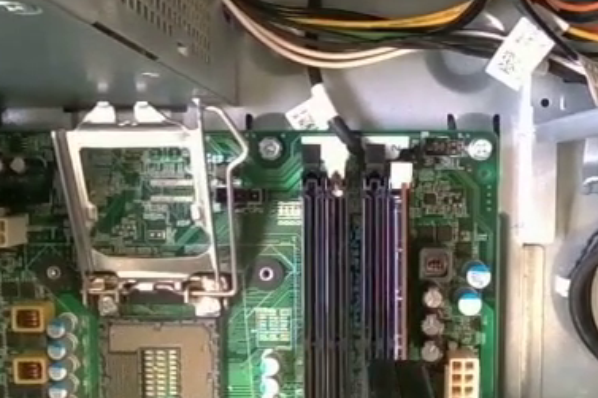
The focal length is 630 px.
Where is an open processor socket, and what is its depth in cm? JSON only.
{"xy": [162, 368], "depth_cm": 22.1}
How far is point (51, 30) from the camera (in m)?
0.102
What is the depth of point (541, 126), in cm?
20.7
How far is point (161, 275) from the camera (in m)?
0.213
